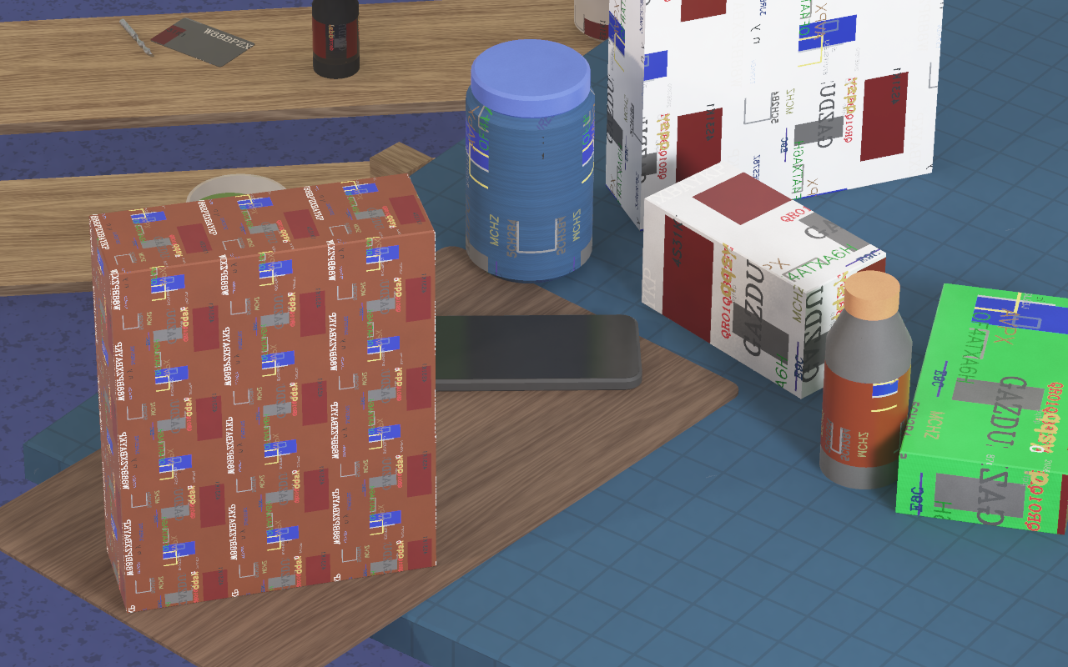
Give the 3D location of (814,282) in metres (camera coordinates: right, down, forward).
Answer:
(0.158, -0.029, 2.603)

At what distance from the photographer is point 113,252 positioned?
7.731 ft

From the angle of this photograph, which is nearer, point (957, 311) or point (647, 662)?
point (647, 662)

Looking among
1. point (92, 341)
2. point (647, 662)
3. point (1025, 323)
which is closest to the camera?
point (647, 662)

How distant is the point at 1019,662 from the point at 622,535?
0.235 m

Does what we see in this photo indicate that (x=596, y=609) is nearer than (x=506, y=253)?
Yes

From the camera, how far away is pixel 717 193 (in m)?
2.680

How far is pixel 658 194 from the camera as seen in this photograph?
267.9 centimetres

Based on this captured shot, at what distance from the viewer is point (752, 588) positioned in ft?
8.157

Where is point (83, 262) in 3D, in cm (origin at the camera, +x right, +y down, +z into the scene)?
(-42.7, -6.8, 438.4)

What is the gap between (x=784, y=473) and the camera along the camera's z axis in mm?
2575

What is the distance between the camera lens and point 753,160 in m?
2.784

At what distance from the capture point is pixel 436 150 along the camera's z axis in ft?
15.028

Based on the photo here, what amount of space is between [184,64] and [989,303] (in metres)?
1.813

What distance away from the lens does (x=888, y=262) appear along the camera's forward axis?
275.7 cm

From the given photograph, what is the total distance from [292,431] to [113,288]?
0.138 meters

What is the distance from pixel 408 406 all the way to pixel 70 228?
2.041m
